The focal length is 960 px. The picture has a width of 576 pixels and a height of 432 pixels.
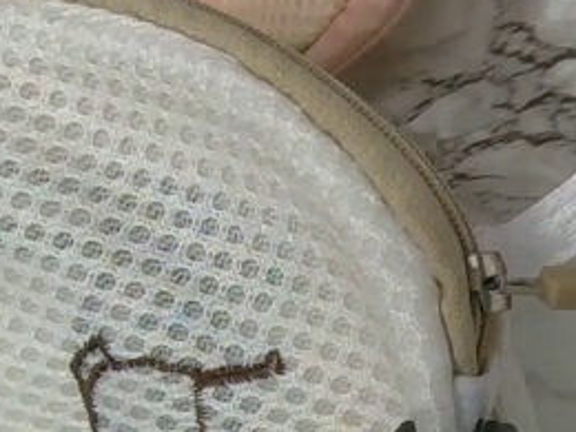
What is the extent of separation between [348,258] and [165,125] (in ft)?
0.12

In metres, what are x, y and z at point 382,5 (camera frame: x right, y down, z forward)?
(0.019, -0.040, 0.191)

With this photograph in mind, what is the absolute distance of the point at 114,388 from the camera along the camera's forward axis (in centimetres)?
16.6

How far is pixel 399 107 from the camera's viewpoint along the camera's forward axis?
9.24 inches

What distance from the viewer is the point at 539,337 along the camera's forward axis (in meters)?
0.22

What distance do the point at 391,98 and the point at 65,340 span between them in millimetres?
104

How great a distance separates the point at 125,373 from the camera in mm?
164

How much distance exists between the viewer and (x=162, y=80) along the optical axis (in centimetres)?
15.8

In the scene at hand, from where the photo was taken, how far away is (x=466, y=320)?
130 millimetres

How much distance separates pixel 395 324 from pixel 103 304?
0.173 ft

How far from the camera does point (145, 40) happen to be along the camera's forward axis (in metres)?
0.16

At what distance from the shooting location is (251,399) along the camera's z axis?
6.17 inches

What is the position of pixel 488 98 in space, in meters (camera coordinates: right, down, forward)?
(0.046, -0.027, 0.219)

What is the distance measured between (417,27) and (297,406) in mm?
111

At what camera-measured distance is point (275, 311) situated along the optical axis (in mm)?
153

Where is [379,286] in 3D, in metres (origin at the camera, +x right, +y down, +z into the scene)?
(0.013, 0.010, 0.138)
